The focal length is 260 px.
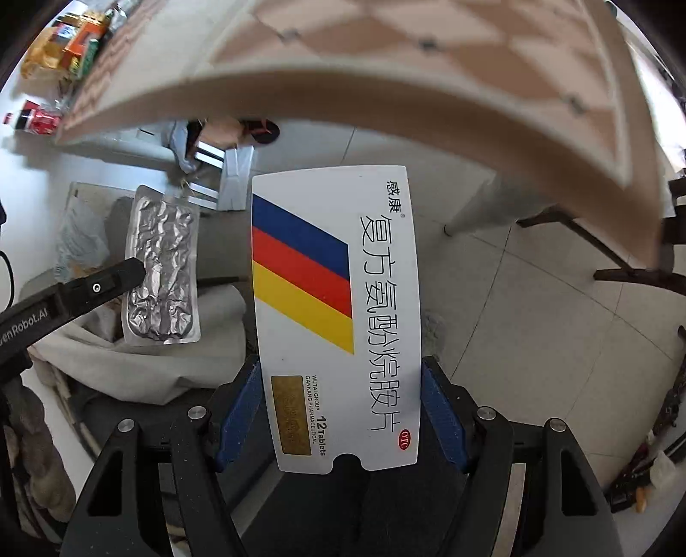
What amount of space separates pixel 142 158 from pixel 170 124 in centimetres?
17.7

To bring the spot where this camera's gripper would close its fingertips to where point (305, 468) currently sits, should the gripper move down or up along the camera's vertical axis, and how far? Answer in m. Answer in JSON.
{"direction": "down", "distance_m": 0.062}

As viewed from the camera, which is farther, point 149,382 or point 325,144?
point 325,144

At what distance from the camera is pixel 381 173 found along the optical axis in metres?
0.130

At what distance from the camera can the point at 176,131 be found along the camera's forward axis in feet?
2.410

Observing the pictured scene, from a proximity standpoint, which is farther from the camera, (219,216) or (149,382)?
(219,216)

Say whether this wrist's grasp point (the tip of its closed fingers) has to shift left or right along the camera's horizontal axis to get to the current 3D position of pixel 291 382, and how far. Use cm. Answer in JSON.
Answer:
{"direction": "left", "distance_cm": 2.4}

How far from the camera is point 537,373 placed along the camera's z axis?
2.261 ft

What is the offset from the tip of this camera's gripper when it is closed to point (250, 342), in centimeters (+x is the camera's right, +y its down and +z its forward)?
(-35.1, 16.1, 84.3)

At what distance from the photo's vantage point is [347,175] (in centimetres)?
12.8

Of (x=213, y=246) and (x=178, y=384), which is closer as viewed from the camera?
(x=178, y=384)

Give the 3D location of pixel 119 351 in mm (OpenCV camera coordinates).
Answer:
(-511, 140, 439)

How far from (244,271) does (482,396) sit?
96.4cm

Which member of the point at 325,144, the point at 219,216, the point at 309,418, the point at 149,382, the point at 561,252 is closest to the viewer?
the point at 309,418

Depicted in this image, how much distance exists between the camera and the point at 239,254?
95.0 cm

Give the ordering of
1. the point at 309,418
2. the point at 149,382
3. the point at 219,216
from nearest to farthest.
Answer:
the point at 309,418 → the point at 149,382 → the point at 219,216

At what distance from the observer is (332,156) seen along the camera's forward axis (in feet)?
2.713

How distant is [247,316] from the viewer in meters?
0.966

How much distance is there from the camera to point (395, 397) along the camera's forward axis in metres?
0.123

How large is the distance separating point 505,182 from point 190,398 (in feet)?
2.671

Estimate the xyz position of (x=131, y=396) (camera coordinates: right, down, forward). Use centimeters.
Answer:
(-50.6, 25.3, 45.3)

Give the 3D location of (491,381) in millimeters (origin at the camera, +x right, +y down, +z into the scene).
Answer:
(499, 299, 736)

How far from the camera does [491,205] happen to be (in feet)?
1.051

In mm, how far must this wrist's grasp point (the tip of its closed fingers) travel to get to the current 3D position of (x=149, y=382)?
608

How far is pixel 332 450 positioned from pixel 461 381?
2.574 ft

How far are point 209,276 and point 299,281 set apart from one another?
1.027m

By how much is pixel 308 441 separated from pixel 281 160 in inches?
37.88
